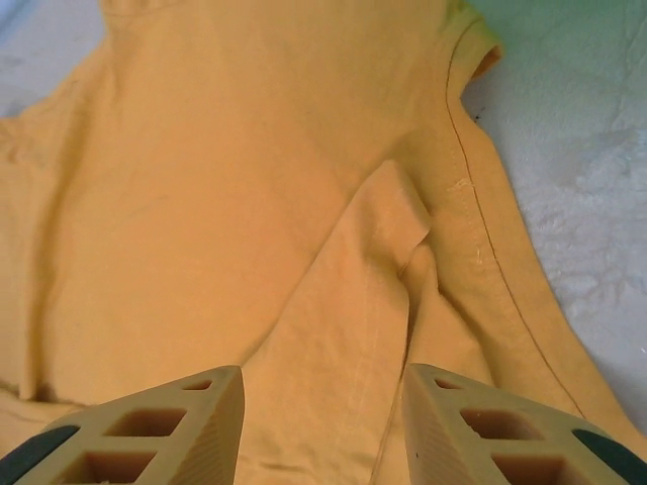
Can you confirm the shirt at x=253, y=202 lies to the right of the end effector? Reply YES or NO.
NO.
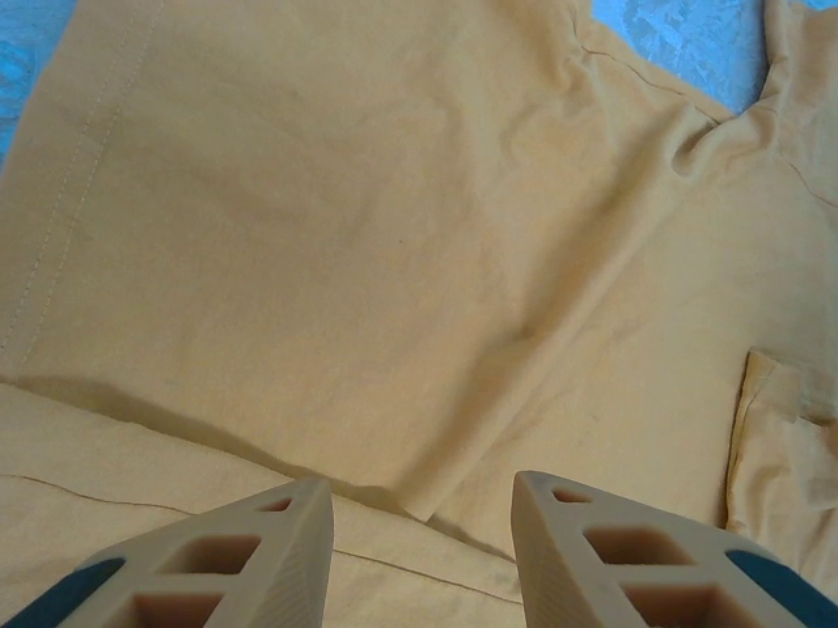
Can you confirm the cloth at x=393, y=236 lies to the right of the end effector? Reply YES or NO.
NO.
